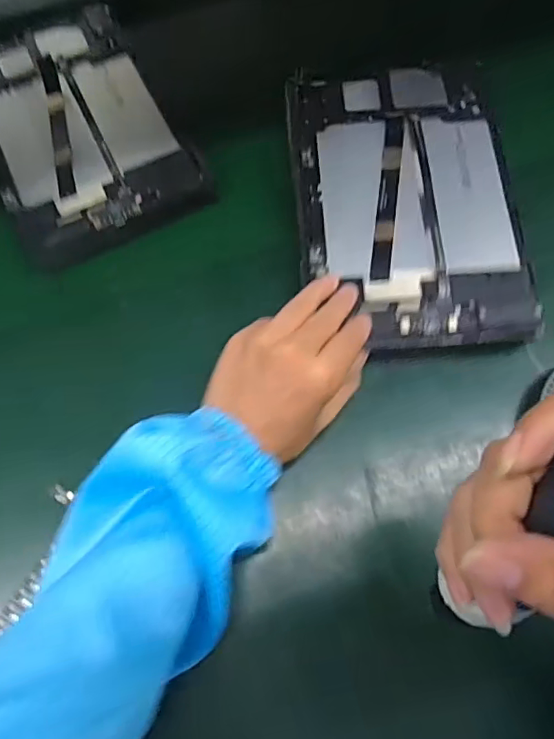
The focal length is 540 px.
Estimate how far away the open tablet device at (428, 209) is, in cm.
39.0
